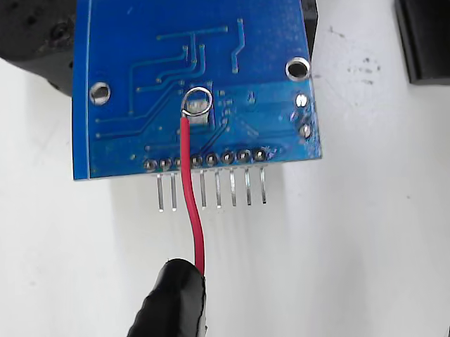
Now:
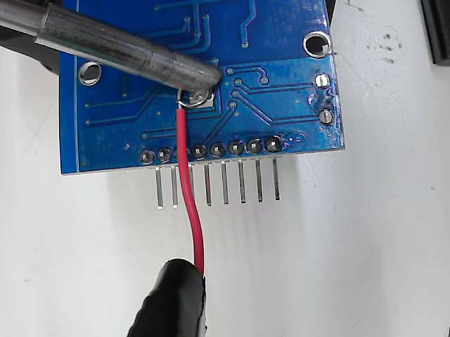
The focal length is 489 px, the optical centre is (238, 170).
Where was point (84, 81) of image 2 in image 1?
[95, 100]
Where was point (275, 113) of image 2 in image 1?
[262, 128]
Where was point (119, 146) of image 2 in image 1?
[126, 156]
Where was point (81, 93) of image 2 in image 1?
[92, 110]
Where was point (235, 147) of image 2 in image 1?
[226, 157]
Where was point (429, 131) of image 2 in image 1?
[404, 146]
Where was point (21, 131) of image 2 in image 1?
[29, 144]
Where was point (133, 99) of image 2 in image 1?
[138, 116]
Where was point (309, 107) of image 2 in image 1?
[290, 122]
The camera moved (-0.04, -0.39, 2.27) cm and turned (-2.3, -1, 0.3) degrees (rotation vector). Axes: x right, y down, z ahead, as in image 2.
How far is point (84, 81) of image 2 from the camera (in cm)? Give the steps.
In image 1: (95, 100)
Lens distortion: too large to triangulate
Depth by eye ~ 14.4 cm
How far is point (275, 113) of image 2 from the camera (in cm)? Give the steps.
In image 1: (262, 128)
Lens distortion: small
Corrected for the turn = (262, 128) rotated by (2.3, 1, -0.3) degrees = (270, 108)
Parallax in x = 270 - 275 = -5 px, too small to triangulate
Depth by eye ~ 13.7 cm
